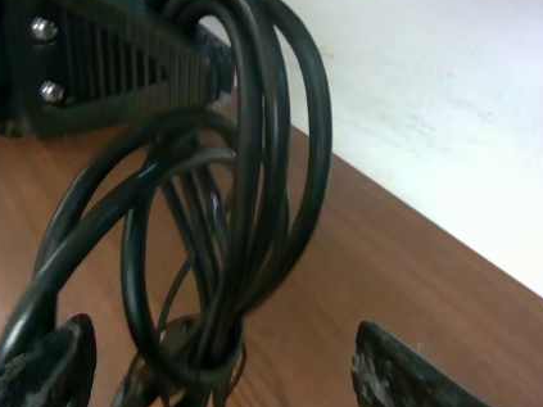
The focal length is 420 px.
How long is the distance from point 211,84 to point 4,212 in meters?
0.638

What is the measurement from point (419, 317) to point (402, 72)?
34.0 cm

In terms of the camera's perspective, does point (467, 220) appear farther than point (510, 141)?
Yes

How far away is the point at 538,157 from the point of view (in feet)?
1.743

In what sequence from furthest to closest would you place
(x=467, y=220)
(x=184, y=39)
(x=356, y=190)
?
1. (x=356, y=190)
2. (x=467, y=220)
3. (x=184, y=39)

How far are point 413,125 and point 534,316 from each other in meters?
0.301

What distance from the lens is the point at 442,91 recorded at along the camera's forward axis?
1.918ft

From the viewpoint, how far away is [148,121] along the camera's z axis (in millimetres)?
133

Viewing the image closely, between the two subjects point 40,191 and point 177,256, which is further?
point 40,191

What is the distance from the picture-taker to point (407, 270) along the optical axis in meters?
0.620

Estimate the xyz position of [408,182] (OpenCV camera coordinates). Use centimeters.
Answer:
(21.8, -3.3, 69.5)

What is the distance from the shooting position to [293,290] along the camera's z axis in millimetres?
573

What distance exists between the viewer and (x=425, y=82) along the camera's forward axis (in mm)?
596

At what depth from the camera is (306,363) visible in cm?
50.5

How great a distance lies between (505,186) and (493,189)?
0.016 meters

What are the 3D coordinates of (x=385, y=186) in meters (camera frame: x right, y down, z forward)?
(0.193, -0.029, 0.737)

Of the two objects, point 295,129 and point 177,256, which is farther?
point 295,129

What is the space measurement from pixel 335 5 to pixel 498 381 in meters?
0.556

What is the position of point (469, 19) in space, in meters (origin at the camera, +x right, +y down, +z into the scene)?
(0.236, -0.221, 0.518)

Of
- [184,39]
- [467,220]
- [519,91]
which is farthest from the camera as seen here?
[467,220]

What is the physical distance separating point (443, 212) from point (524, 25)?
0.283 metres

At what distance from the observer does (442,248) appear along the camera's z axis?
0.656 metres

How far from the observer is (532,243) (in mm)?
587
